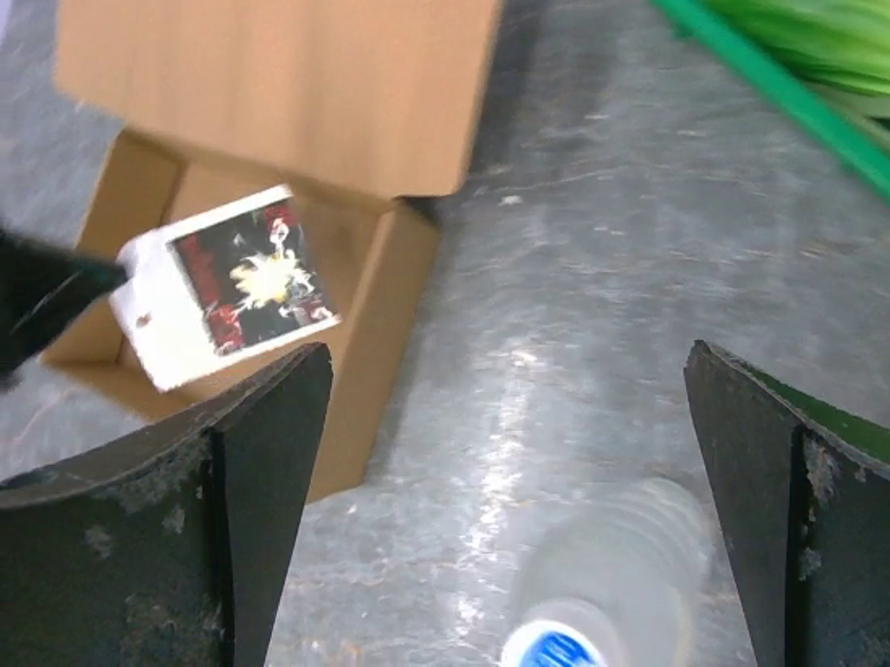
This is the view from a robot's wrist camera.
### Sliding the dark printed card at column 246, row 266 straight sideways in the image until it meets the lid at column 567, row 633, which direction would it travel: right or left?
Right.

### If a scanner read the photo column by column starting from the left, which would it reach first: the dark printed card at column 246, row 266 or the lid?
The dark printed card.

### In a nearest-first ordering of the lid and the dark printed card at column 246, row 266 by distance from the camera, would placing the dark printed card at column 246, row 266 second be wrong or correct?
Correct.

